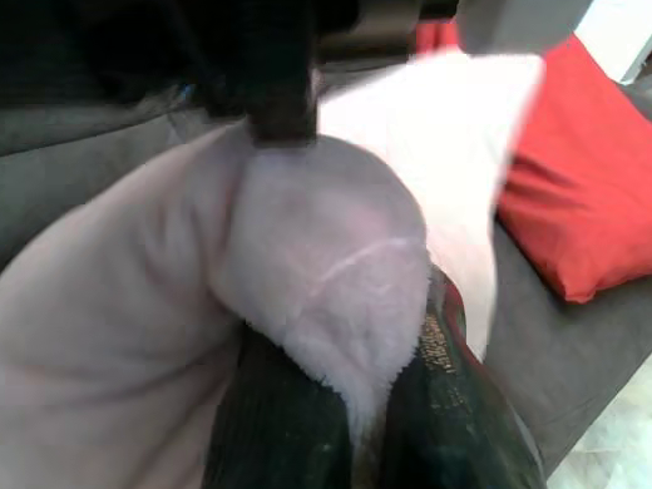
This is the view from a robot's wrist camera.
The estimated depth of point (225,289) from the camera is 0.067 m.
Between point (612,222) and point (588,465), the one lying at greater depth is point (588,465).
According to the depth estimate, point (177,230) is 0.074 m from the camera.
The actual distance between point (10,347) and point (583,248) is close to 0.668 m.
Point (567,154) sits 0.719 m from the camera.
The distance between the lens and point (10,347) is 0.092 m.
